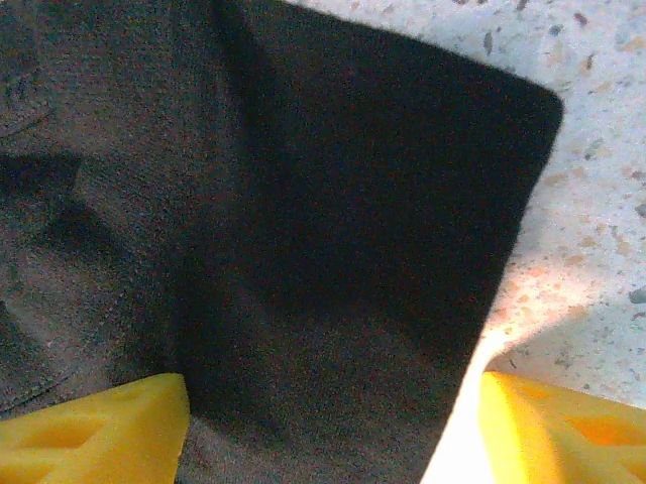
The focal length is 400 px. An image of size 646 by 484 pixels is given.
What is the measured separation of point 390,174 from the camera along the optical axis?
7.9 centimetres

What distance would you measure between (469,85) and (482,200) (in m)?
0.021

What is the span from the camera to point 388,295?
0.087 metres

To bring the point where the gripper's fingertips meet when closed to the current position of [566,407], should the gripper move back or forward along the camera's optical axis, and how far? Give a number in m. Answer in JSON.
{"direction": "back", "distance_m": 0.022}

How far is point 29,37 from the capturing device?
0.281 feet

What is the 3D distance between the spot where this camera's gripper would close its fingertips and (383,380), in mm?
13

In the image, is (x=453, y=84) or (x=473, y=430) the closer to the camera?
(x=453, y=84)

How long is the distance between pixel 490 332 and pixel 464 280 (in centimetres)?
1.4

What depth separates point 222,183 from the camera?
0.088 m

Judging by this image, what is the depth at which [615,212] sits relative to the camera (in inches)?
2.82

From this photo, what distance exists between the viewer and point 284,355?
0.317 ft

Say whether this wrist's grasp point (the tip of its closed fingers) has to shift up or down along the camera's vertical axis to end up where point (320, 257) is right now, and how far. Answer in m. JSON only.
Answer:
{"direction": "up", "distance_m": 0.032}

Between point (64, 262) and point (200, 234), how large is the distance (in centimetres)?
3.6

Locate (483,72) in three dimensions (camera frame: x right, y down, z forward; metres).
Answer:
(0.028, -0.030, 0.068)

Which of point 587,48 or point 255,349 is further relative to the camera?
point 255,349

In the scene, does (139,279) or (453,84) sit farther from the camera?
(139,279)

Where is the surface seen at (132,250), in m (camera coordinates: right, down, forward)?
(-0.047, 0.001, 0.095)

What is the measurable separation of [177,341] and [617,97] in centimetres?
10.8

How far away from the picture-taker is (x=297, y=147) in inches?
3.22

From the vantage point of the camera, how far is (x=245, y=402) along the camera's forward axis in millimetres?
102

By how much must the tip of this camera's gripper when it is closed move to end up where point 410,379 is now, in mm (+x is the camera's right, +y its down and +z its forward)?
(19, -3, -1)

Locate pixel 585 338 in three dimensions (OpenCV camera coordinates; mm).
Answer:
(54, 19, 81)

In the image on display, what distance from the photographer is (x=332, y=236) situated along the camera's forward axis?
0.280 feet

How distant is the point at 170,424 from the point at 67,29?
0.086 m
